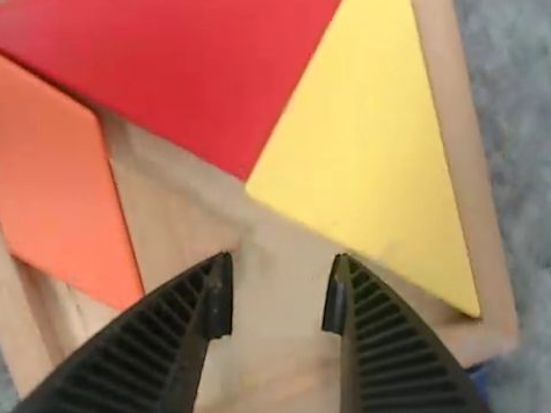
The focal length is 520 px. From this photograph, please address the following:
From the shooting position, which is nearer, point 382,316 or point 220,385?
point 382,316

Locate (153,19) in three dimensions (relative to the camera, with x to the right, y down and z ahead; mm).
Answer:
(-27, -41, 114)

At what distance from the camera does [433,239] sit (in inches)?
5.26

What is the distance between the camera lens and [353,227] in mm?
130

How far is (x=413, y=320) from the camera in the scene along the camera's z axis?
0.104 metres

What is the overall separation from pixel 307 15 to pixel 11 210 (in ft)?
0.262

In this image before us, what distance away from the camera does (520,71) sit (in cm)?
13.5

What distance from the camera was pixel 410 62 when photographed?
124 mm

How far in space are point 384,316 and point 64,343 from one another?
76 millimetres

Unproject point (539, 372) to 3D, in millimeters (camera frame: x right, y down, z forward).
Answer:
(74, 47, 150)

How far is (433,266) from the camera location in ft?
0.443

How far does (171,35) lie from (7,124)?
0.133 ft

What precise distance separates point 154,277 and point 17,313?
0.102 ft

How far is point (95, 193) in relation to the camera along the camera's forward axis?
0.389 ft

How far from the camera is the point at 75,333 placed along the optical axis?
0.128 metres

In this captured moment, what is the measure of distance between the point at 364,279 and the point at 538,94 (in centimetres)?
7.0

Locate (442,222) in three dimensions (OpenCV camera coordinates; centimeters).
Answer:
(4.2, 0.4, 13.3)

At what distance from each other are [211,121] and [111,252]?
38 millimetres

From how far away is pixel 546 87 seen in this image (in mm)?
137
